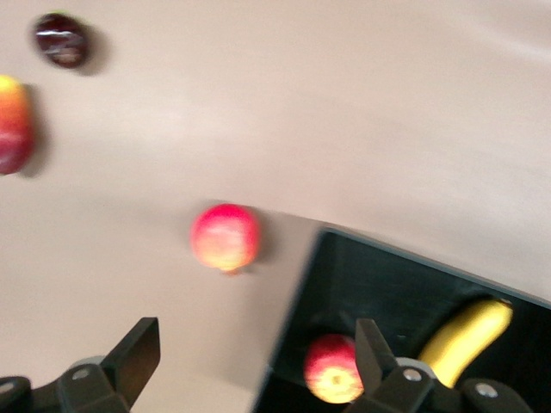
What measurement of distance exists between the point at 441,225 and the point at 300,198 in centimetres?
17.7

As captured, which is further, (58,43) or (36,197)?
(36,197)

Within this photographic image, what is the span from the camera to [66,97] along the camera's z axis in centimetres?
43.6

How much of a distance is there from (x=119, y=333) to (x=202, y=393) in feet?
0.481

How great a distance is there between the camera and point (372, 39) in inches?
15.44

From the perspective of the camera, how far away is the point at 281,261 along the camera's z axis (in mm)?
436

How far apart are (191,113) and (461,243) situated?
37.5cm

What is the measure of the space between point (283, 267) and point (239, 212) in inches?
4.14

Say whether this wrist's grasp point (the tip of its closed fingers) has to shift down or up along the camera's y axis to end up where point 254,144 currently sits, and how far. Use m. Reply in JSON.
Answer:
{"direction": "up", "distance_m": 0.144}

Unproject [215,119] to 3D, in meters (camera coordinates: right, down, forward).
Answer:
(-0.079, -0.115, 0.421)

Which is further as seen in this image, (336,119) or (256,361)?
(256,361)

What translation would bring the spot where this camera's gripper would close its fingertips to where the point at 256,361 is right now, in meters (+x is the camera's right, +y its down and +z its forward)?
(-0.019, 0.147, 0.293)

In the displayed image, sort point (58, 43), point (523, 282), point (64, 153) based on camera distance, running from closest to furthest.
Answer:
point (58, 43)
point (523, 282)
point (64, 153)

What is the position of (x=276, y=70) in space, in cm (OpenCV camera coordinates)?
(-0.2, -17.0, 40.7)

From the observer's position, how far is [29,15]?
426 millimetres

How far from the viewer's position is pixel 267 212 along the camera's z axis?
1.408 ft

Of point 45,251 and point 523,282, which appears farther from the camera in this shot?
point 45,251

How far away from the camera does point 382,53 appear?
0.393m

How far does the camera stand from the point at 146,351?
0.450 feet

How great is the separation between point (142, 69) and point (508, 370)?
23.95 inches

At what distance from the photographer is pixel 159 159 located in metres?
0.434

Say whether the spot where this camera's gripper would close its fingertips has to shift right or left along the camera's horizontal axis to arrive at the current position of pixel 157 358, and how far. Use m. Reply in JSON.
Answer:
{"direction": "left", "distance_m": 0.044}

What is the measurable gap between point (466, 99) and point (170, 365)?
20.44 inches

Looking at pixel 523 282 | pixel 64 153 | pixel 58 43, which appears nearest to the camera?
pixel 58 43

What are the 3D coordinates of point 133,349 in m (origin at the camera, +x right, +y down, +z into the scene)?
(-0.054, 0.052, 0.124)

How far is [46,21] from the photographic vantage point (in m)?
0.375

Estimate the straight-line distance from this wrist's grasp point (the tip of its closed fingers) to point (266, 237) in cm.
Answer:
27.0
